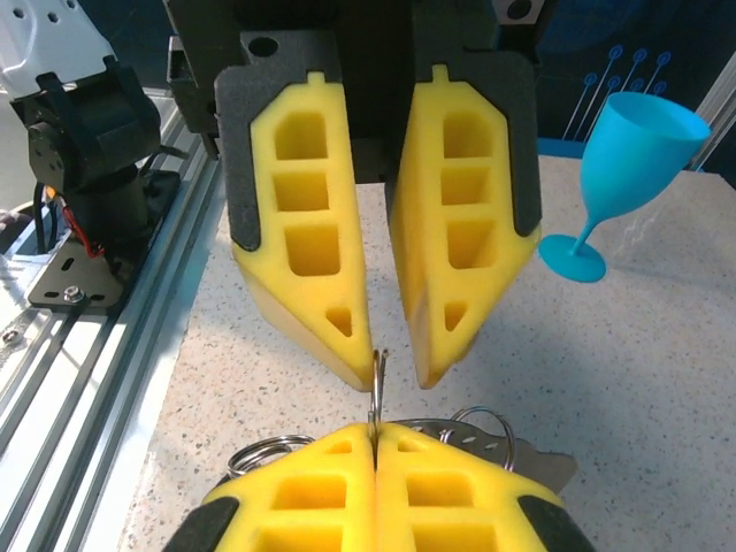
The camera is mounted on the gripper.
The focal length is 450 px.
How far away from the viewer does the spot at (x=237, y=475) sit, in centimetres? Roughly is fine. 28 centimetres.
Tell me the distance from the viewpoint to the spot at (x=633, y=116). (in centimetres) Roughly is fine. 40 centimetres.
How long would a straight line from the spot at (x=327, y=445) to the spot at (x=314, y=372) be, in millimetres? 275 millimetres.
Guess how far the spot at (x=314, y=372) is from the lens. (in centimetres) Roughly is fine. 35 centimetres.
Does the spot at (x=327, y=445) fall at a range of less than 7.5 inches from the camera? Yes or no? Yes.
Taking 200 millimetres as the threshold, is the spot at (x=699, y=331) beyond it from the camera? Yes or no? Yes.
